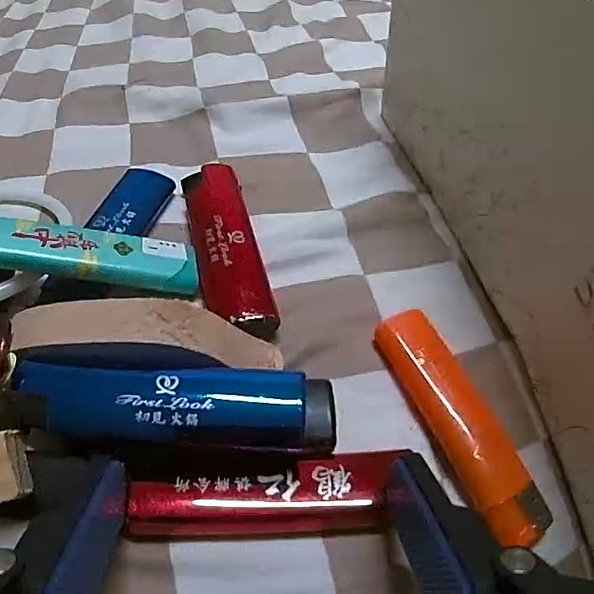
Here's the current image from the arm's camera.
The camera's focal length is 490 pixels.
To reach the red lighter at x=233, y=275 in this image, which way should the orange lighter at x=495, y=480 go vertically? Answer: up
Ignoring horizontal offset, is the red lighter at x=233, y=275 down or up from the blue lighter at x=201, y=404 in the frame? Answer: up
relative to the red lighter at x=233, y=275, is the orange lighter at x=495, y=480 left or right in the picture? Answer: right
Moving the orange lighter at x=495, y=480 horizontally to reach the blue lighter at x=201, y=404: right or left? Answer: left
